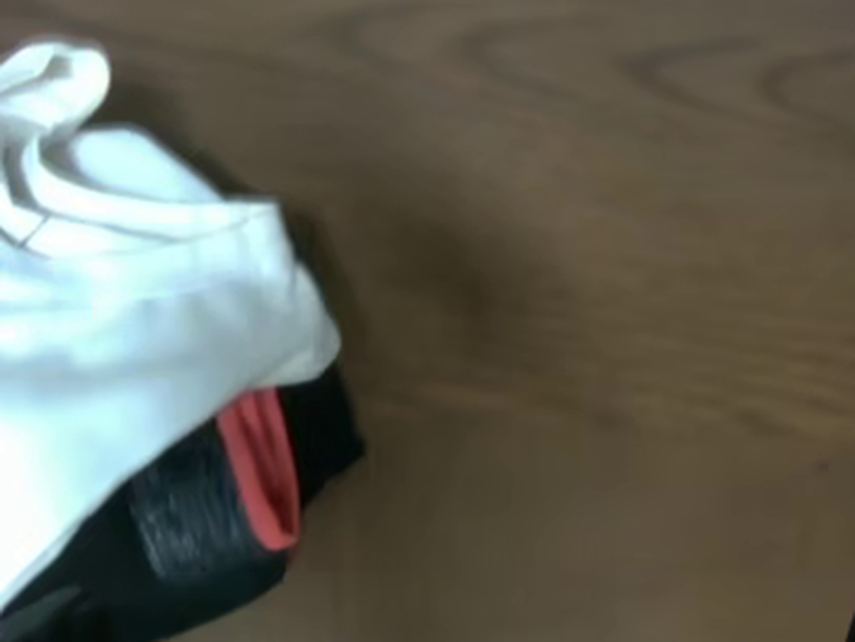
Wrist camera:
The TCP must translate sideways to align with the cloth near (x=3, y=301), by sixteen centimetres left.
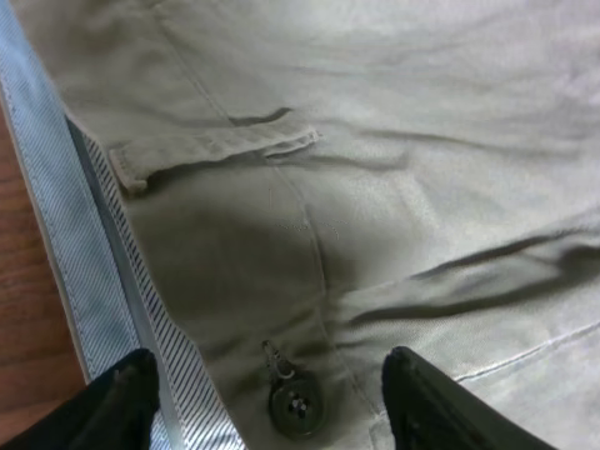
The TCP must translate sideways to align with the cloth near (x=450, y=233), by seven centimetres right.
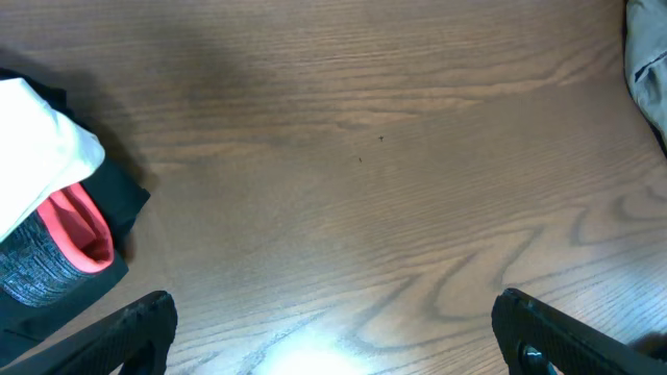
The TCP must translate sideways to align with the cloth near (x=52, y=154), by eighteen centimetres left.
